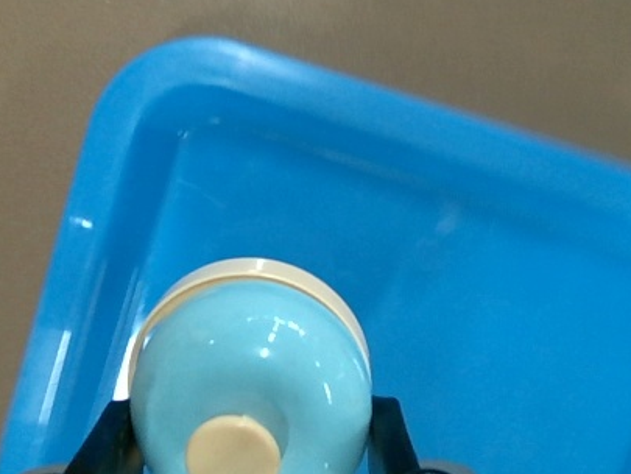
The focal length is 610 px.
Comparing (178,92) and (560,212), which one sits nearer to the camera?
(178,92)

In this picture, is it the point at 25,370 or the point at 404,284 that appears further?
the point at 404,284

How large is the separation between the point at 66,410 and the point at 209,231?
0.074 meters

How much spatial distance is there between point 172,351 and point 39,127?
0.389 ft

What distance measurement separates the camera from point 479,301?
0.728 feet

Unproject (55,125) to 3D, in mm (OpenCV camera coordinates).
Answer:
(-91, -39, 205)

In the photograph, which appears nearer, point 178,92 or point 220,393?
point 220,393

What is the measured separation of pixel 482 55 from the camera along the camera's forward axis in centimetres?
20.9

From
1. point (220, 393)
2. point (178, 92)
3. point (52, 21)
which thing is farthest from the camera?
point (52, 21)

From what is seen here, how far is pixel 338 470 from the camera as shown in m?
0.132

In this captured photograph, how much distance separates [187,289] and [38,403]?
0.084 metres

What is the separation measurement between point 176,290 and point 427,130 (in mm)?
89

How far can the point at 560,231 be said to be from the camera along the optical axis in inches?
8.64

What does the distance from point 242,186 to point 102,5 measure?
0.257 ft

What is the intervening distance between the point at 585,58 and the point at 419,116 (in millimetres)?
76

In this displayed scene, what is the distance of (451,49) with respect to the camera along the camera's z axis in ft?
0.682

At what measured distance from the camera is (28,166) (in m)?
0.206

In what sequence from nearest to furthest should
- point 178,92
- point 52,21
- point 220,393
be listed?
1. point 220,393
2. point 178,92
3. point 52,21

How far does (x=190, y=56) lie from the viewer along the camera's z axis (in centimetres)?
17.3

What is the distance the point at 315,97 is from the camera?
0.178 metres

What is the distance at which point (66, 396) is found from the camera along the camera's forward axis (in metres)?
0.190

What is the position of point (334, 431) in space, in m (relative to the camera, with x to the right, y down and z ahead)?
(0.004, 0.040, 0.128)

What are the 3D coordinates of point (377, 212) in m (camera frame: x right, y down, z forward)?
(0.022, -0.009, 0.214)
